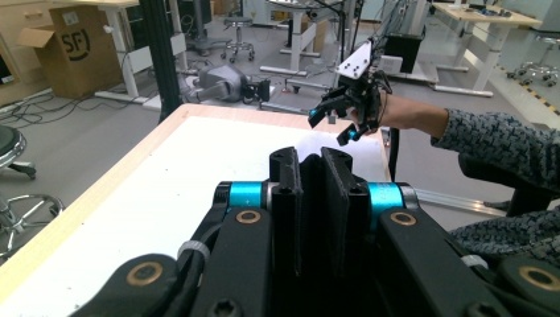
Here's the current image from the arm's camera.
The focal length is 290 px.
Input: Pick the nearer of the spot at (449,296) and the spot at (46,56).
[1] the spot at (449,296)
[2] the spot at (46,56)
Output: 1
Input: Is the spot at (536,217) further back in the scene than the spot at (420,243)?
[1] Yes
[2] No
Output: 1
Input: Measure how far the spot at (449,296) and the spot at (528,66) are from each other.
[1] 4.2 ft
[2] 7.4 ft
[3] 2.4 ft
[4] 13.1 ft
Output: 4
